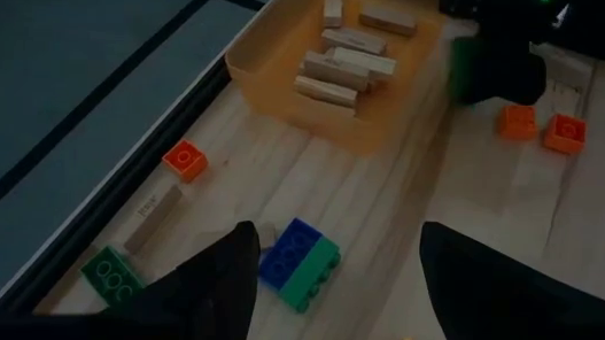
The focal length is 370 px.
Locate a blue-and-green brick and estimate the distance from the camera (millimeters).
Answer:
[299,262], 323 millimeters

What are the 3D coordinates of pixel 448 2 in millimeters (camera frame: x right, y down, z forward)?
(135, -155, 343)

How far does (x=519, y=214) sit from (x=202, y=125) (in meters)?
0.35

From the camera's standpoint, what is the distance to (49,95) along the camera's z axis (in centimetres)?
156.3

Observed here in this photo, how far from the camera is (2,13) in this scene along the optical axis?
183.3 cm

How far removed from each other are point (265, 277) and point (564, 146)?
0.34m

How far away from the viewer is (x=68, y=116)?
1504 millimetres

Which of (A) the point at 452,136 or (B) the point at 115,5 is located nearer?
(A) the point at 452,136

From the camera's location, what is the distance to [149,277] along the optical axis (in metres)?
0.35

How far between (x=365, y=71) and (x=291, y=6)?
0.473 ft

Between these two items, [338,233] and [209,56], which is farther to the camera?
[209,56]

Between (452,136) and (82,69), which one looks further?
(82,69)

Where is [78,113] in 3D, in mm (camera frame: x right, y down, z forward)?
(-902, -229, 1511)

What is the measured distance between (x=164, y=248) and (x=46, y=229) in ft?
3.88

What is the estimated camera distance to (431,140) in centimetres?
40.9

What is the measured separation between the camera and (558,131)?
392 mm

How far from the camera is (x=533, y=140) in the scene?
1.327 ft

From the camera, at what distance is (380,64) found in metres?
0.42
